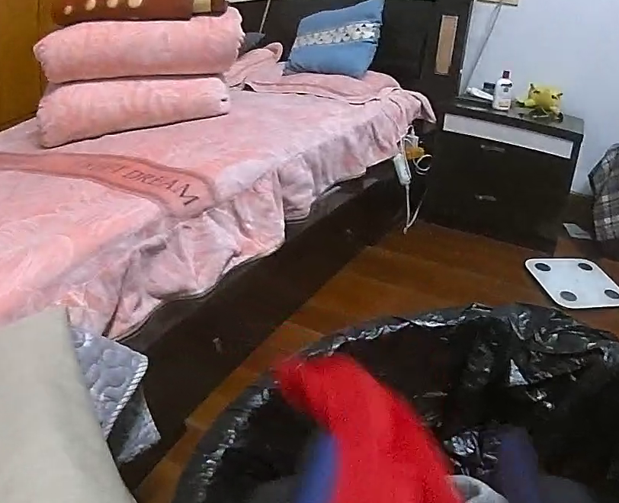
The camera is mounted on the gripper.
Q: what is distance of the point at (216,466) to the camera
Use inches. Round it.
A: I'd estimate 9 in.
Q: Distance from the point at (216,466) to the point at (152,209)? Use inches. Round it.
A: Roughly 25 in.
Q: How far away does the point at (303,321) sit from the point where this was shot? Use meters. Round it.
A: Depth: 1.21 m.
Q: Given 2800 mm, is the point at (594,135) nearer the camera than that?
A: yep
